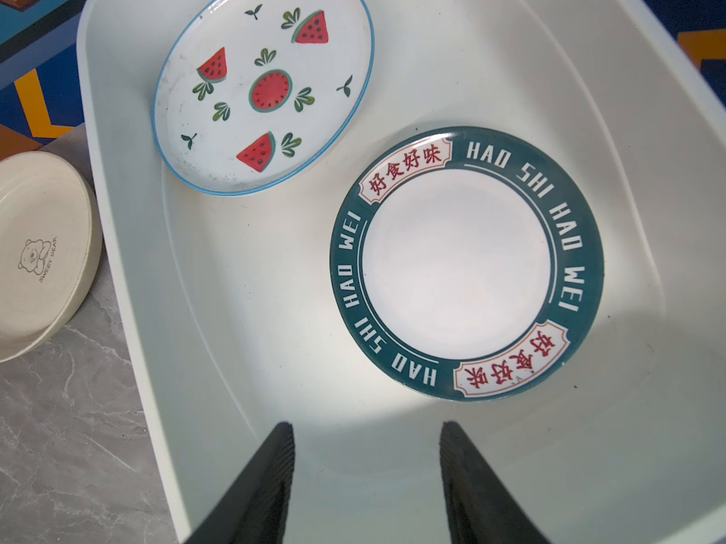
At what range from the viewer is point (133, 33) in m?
0.260

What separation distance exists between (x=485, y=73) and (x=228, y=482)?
346 millimetres

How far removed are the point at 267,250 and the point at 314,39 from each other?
0.176 meters

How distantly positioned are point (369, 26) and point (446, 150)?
0.357 feet

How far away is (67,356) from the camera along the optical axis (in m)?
0.305

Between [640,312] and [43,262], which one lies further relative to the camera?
[43,262]

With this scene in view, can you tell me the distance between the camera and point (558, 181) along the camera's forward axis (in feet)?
0.684

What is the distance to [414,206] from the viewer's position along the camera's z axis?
0.792 ft

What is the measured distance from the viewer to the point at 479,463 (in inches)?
2.93

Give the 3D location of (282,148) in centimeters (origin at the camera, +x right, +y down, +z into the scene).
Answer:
(-6.5, -9.4, 24.5)

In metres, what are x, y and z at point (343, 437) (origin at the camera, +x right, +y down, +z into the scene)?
(-0.015, 0.118, 0.238)

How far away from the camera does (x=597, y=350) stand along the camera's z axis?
0.698 ft

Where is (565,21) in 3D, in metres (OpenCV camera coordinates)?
(0.127, -0.147, 0.186)

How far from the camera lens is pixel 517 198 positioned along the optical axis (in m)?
0.222

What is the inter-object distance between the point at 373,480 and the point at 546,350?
0.494 ft

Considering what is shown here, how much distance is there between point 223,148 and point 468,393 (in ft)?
0.861

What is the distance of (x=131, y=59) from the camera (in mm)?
262

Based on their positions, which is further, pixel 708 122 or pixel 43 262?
pixel 43 262

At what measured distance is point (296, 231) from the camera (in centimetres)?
27.0

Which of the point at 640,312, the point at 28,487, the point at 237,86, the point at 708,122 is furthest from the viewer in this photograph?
the point at 28,487

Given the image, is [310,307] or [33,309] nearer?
[310,307]

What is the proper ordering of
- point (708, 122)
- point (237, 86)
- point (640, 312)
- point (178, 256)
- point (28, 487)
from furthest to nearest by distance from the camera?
point (28, 487) > point (237, 86) > point (178, 256) > point (640, 312) > point (708, 122)

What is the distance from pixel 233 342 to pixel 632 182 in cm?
30.0
